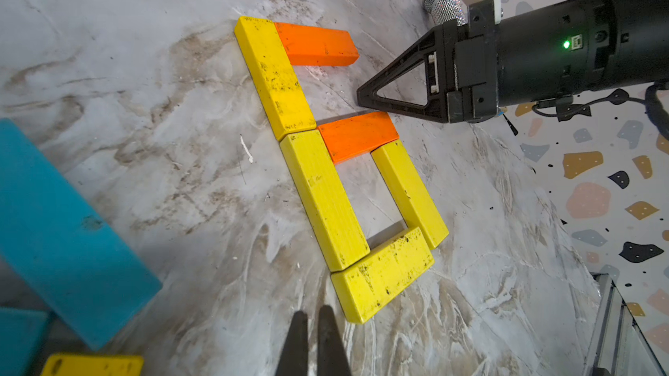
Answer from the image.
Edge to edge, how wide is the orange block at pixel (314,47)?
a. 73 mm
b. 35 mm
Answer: b
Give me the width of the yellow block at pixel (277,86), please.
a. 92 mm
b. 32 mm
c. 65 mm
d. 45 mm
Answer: b
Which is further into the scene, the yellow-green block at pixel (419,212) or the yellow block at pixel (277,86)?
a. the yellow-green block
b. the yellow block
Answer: a
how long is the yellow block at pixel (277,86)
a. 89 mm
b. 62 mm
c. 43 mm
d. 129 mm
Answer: a
